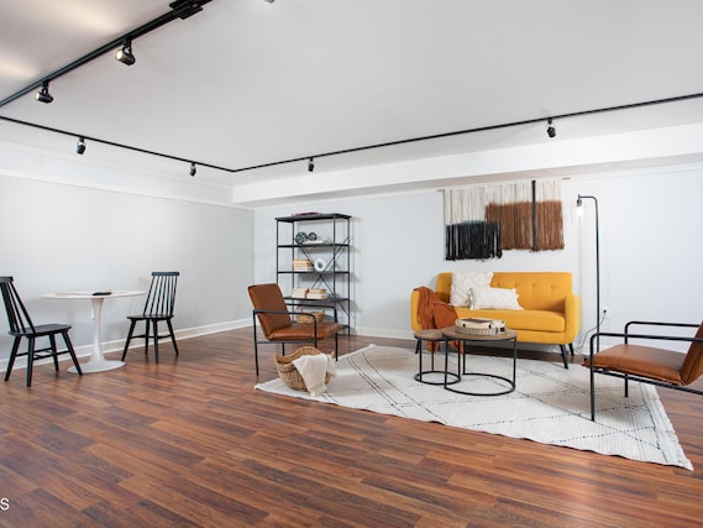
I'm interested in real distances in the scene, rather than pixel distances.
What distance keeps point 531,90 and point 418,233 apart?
2913 mm

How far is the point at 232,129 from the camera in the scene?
4.16m

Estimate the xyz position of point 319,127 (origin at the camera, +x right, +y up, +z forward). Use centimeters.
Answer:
(-32, 137, 412)

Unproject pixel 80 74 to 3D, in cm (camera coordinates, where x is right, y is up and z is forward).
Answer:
(-193, 135, 297)

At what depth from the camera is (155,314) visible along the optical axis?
5.32 metres

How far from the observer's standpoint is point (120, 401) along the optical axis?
3.36m

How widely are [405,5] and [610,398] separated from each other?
3.13m

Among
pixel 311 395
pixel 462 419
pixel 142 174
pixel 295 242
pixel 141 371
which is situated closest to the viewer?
pixel 462 419

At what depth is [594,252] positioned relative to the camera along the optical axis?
188 inches

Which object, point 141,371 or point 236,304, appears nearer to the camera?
point 141,371

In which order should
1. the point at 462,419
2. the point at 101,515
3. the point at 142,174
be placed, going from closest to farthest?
1. the point at 101,515
2. the point at 462,419
3. the point at 142,174

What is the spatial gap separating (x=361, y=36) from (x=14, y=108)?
10.4 ft

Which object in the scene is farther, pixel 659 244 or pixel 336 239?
pixel 336 239

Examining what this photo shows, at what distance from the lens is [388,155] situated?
5108mm

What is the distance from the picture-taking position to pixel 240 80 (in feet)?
10.1

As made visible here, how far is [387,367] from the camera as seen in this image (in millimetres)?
4217

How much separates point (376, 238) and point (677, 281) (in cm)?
378

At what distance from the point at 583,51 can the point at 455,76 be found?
832mm

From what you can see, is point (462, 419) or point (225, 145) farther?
point (225, 145)

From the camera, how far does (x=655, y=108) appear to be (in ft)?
11.6

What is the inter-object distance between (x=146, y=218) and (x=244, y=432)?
13.8ft

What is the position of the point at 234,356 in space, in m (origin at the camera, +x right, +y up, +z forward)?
(-1.39, -1.10, 4.89)

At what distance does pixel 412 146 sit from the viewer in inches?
185
